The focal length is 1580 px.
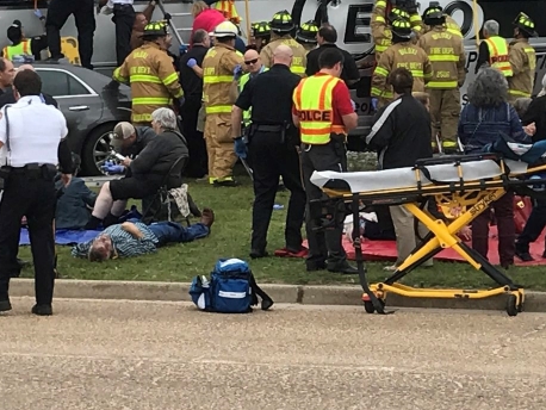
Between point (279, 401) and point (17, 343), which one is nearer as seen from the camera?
point (279, 401)

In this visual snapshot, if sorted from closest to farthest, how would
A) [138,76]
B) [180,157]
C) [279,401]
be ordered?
1. [279,401]
2. [180,157]
3. [138,76]

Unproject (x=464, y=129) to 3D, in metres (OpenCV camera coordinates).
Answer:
(1.67, -0.66, 13.75)

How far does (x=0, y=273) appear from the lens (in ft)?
39.7

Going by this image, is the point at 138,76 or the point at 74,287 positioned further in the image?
the point at 138,76

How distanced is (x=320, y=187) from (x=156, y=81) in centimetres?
673

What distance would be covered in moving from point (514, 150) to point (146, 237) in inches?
154

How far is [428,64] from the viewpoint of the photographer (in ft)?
61.4

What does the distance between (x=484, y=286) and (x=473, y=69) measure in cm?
797

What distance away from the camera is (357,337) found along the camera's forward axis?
1105cm

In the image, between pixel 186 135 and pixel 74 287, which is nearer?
pixel 74 287

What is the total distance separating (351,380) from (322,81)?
448 cm

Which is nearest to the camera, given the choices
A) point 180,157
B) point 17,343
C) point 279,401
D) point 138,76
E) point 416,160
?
point 279,401

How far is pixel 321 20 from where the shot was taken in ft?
67.9

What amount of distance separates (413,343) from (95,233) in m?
5.58

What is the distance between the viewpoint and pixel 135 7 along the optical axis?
68.5ft

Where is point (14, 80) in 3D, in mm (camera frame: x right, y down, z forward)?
(-1991, -961, 12194)

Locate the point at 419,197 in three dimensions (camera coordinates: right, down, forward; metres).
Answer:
(1.11, -0.06, 12.04)

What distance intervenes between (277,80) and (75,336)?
12.2ft

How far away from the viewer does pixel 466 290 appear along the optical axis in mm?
12526

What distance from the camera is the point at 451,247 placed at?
12172 mm

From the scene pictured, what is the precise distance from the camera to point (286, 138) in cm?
1393

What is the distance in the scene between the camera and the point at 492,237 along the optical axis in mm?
15425
